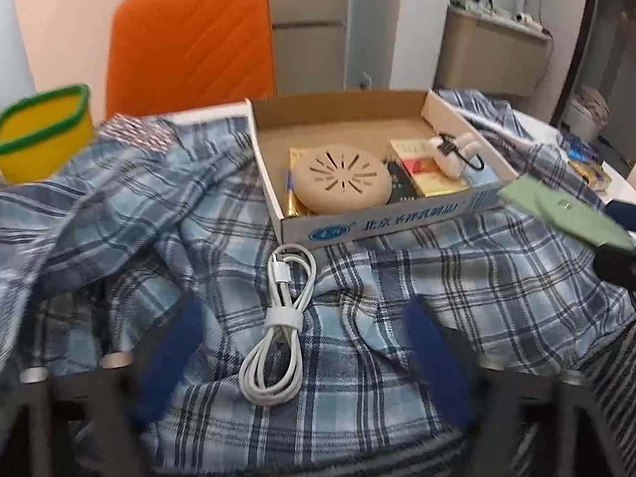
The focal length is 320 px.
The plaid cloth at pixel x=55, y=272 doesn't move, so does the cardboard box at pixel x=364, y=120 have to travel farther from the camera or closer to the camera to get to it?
closer

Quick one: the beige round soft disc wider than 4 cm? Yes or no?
yes

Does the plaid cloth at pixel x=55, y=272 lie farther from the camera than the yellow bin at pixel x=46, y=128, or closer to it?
closer

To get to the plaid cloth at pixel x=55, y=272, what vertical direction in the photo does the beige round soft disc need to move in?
down

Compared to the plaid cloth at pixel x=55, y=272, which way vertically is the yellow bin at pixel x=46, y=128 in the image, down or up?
up

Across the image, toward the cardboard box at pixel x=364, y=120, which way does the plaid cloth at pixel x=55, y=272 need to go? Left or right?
right

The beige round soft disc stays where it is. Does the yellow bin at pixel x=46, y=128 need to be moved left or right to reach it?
right

